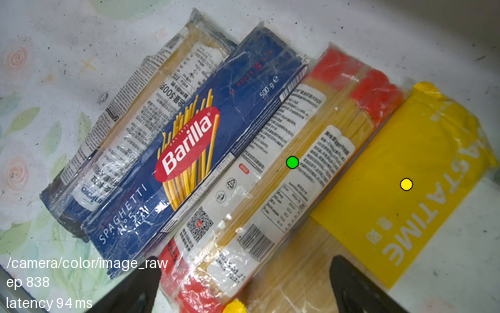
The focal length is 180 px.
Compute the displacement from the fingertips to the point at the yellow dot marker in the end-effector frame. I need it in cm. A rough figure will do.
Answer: right by 13 / up by 1 / forward by 6
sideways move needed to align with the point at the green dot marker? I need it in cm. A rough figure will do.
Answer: right by 4
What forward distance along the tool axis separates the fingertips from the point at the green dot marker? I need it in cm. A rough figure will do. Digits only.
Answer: 8
